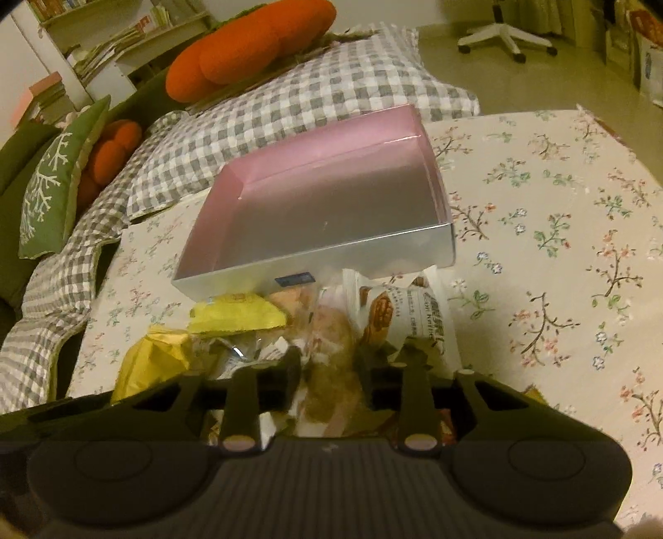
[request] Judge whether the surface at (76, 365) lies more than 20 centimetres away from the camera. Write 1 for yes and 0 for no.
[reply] 1
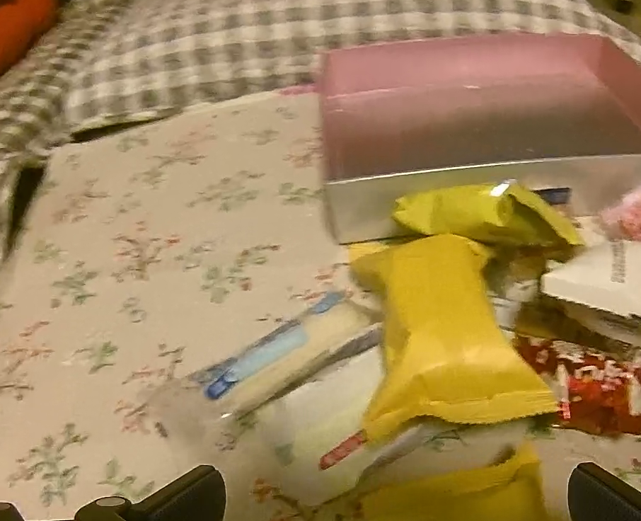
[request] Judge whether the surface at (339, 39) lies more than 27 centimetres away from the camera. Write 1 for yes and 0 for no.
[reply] 1
